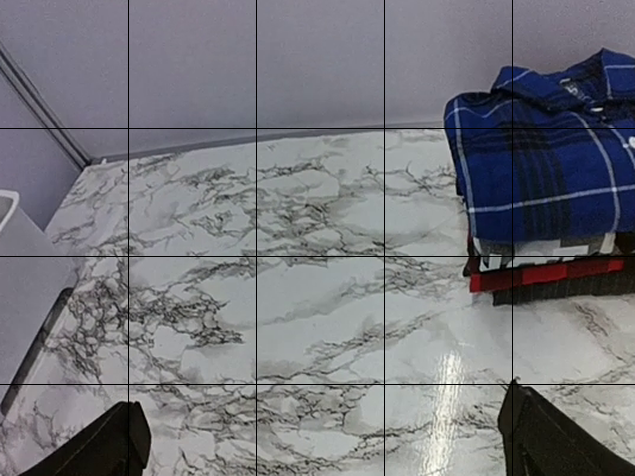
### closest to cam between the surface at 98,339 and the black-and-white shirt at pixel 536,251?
the black-and-white shirt at pixel 536,251

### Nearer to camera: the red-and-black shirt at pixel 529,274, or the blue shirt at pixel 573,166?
the blue shirt

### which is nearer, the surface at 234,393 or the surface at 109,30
the surface at 234,393

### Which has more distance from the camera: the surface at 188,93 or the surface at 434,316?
the surface at 188,93

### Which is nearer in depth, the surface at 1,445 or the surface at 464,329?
the surface at 464,329

